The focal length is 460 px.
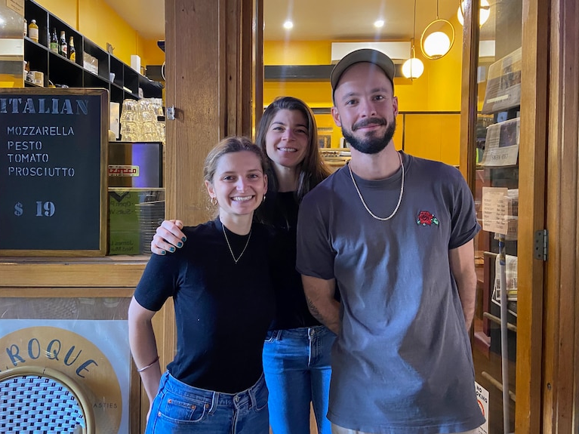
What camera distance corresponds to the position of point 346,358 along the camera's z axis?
1148 millimetres

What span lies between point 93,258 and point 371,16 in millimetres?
4762

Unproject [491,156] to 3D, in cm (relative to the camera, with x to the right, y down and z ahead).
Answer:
(88, -26, 205)

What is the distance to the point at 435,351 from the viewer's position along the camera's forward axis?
111 cm

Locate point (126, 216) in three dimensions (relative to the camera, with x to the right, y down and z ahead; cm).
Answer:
(-58, 0, 163)

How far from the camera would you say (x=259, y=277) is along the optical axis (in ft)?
3.76

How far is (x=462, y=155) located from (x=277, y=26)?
4015 mm

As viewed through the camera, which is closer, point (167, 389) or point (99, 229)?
point (167, 389)

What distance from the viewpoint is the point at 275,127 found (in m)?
1.46

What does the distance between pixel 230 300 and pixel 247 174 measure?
30 centimetres

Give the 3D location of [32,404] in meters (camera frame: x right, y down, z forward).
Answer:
(-0.80, 0.59, 1.44)

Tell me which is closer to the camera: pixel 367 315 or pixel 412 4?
pixel 367 315

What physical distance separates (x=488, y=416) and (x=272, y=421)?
1164 mm

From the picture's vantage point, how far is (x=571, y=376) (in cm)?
144

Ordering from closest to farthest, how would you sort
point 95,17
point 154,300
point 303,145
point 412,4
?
1. point 154,300
2. point 303,145
3. point 95,17
4. point 412,4

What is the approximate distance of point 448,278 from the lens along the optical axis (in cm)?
115

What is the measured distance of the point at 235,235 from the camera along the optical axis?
1.15 m

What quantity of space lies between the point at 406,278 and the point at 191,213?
763 mm

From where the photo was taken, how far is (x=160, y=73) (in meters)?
2.09

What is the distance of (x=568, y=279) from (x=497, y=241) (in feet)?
2.19

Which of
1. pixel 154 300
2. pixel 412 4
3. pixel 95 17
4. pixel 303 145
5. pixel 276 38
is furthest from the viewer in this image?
pixel 276 38

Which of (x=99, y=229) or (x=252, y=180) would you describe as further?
(x=99, y=229)

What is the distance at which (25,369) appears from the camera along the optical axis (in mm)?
1451
